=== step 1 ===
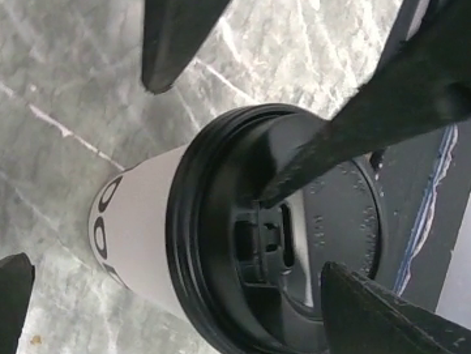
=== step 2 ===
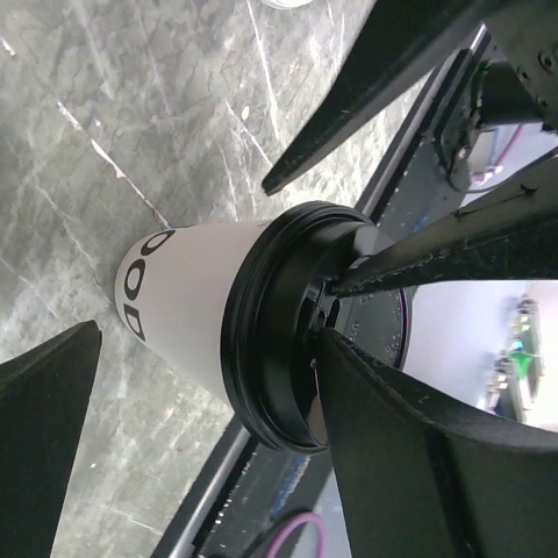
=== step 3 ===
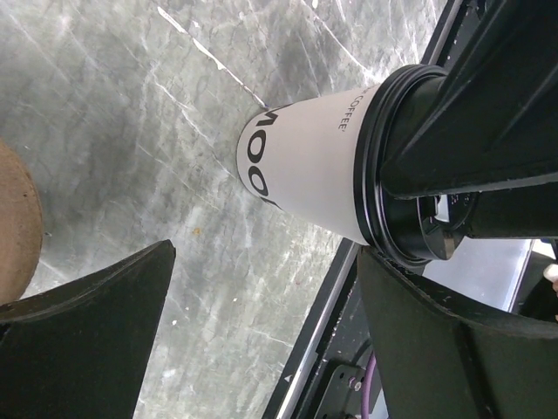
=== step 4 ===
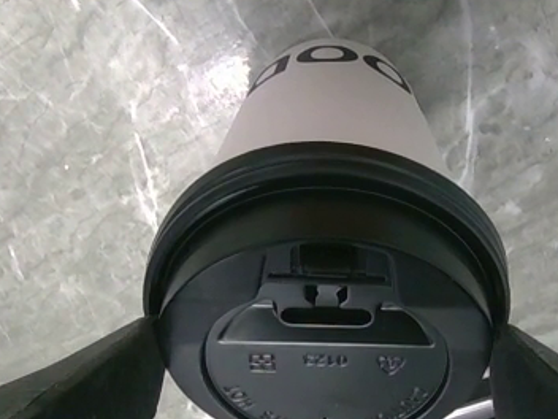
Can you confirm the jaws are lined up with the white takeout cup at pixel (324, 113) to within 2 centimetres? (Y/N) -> N.
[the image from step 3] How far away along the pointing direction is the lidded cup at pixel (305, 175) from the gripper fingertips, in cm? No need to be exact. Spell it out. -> Three centimetres.
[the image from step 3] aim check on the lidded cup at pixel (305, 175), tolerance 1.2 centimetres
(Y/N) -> N.
